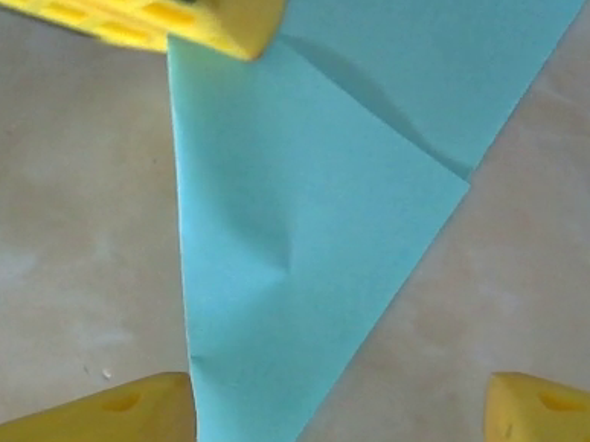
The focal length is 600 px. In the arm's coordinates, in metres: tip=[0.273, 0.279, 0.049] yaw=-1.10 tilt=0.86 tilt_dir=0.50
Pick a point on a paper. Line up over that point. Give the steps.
Paper: at (323, 172)
Where the gripper would land: (346, 413)
Offset right in the picture ~ -0.005 m
Offset up in the picture ~ 0.055 m
Picture right, in the arm's axes = (cos(yaw), sin(yaw)) = (cos(-1.10), sin(-1.10)) = (0.454, -0.891)
Picture up, in the arm's axes = (-sin(yaw), cos(yaw)) = (0.891, 0.454)
Move = offset right * picture right + offset up * picture up = -0.005 * (0.454, -0.891) + 0.055 * (0.891, 0.454) = (0.047, 0.029) m
New position = tip + move = (0.273, 0.279) + (0.047, 0.029) = (0.320, 0.308) m
Distance to move = sqrt(0.047**2 + 0.029**2) = 0.055 m
Lined up to begin with (within 0.02 m)? 0.055 >= 0.02, so no
